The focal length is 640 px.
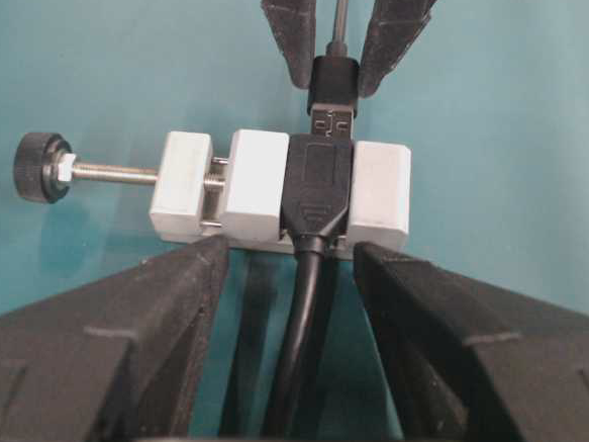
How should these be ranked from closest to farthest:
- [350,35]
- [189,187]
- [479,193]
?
[189,187]
[479,193]
[350,35]

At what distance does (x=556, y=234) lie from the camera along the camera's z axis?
7.24 inches

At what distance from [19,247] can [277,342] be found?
0.076 metres

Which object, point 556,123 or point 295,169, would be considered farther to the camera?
point 556,123

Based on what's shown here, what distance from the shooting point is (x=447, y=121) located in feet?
0.665

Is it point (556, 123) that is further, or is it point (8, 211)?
point (556, 123)

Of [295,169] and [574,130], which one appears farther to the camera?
[574,130]

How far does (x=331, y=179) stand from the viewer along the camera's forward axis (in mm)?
168

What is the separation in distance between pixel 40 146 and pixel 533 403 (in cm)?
13.5

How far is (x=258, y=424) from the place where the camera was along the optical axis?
154 millimetres

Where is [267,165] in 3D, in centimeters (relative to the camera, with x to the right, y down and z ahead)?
(-0.7, -1.5, 17.0)

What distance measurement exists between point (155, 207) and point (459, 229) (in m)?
0.085

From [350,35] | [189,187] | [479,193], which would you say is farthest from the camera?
[350,35]

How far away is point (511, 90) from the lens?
0.691ft

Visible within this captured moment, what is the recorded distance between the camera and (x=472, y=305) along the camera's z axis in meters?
0.093

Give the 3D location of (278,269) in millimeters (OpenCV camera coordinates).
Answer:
(-4, 13, 174)

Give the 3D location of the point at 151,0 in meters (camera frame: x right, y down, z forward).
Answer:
(-0.051, -0.079, 0.226)

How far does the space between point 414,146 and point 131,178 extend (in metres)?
0.086

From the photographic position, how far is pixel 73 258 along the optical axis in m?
0.174

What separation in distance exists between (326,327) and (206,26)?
0.116 meters

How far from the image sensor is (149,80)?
20.7 cm

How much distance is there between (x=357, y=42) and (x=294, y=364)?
116 mm

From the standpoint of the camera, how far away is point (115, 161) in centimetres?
19.1
